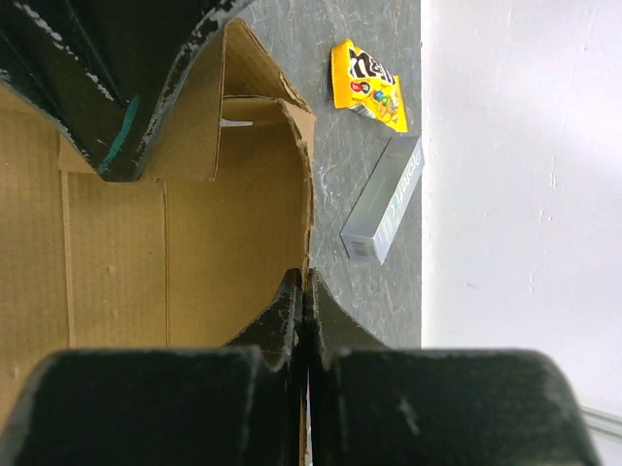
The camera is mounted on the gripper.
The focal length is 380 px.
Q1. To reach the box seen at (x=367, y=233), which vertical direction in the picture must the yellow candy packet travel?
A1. down

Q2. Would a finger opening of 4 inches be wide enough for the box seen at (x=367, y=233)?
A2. yes

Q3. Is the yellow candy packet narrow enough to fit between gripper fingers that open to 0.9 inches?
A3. no

